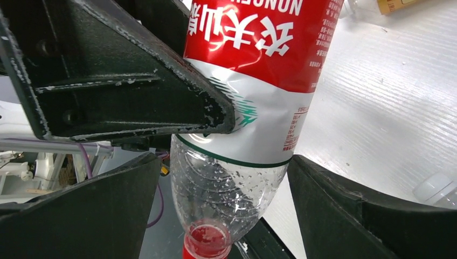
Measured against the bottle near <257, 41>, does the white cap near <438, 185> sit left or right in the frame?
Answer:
right
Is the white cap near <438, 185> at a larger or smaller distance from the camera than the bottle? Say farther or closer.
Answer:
farther
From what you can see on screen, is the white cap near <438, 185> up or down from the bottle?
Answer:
down
